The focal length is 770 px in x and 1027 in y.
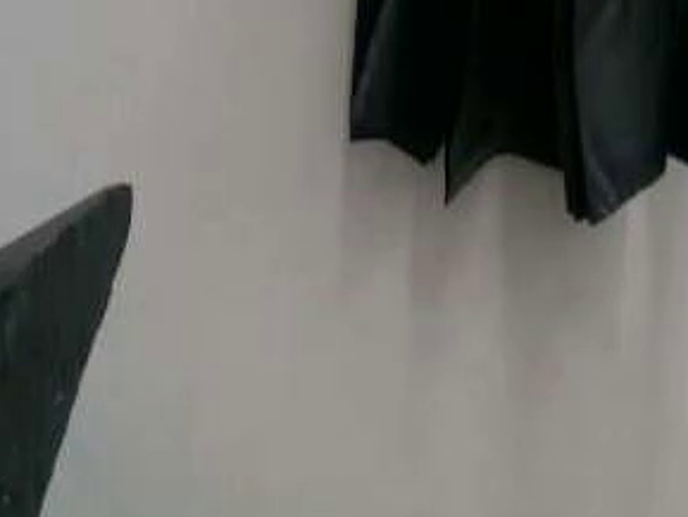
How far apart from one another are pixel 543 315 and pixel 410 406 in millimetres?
113

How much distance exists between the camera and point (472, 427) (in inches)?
23.53

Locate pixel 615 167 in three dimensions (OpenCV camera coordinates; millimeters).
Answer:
(170, -42, 478)

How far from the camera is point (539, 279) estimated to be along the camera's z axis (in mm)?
573

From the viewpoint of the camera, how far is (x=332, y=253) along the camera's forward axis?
1.758 ft

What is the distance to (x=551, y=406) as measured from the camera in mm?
605

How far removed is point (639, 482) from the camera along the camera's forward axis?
2.111 ft

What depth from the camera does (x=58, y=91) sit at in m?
0.473

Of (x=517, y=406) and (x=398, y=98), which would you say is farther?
(x=517, y=406)

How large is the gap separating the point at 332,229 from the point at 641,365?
0.270m

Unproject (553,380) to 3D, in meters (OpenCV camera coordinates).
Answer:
(0.163, 0.071, 0.599)

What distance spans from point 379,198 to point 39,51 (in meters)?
0.227

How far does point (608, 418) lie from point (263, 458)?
276 millimetres

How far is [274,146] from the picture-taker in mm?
507

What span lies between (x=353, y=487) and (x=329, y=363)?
0.083 meters

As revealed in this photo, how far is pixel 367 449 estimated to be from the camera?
58.6 centimetres

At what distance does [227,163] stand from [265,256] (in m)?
0.056

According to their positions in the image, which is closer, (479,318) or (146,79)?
(146,79)

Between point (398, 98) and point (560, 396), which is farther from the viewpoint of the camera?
point (560, 396)

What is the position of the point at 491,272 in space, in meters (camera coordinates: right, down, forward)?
(0.108, 0.008, 0.563)

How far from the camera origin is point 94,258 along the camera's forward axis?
0.114m
